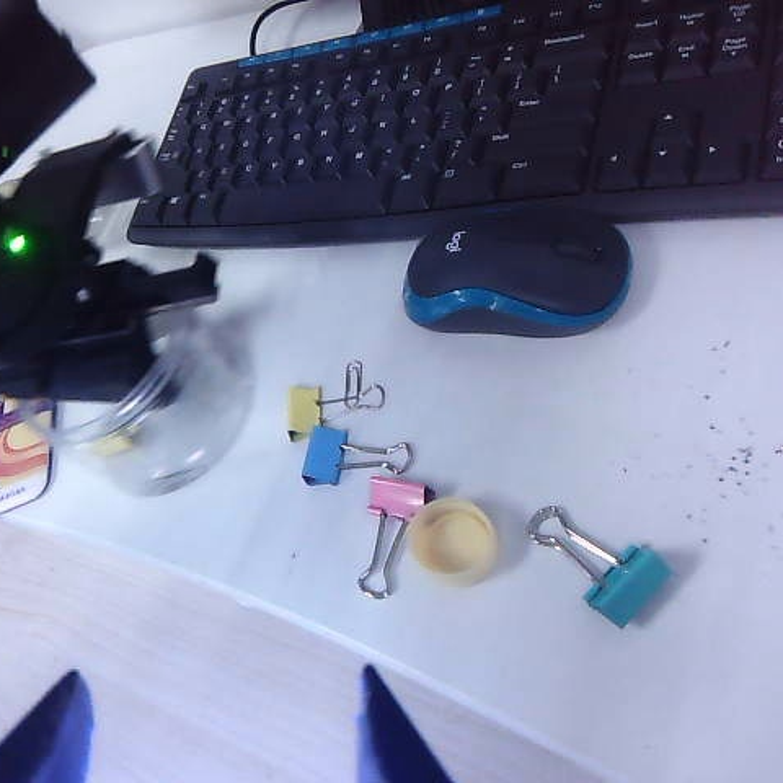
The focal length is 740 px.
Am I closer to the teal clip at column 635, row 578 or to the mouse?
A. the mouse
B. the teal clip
B
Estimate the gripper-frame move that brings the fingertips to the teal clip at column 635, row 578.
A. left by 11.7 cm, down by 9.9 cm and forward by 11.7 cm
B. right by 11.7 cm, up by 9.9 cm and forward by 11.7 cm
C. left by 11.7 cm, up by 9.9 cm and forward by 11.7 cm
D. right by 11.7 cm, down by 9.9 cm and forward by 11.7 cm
D
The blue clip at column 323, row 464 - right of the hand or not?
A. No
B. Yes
B
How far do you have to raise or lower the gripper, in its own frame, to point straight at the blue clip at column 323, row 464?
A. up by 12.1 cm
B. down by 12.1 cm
B
